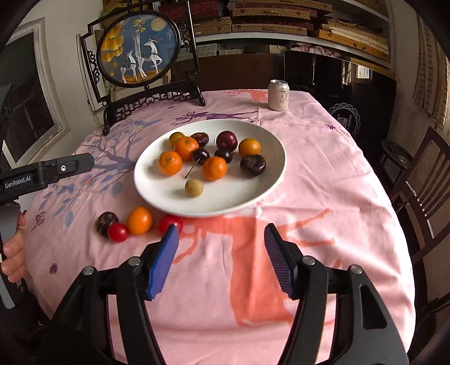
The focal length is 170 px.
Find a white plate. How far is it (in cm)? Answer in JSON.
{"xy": [235, 191], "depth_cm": 25.0}
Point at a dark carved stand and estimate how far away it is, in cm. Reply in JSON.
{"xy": [186, 89], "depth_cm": 56.4}
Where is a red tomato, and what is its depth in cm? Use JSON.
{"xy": [117, 231], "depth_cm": 19.5}
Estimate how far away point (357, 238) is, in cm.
16.8
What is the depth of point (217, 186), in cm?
26.1
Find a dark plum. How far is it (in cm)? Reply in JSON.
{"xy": [221, 152], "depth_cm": 27.9}
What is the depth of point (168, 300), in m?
0.152
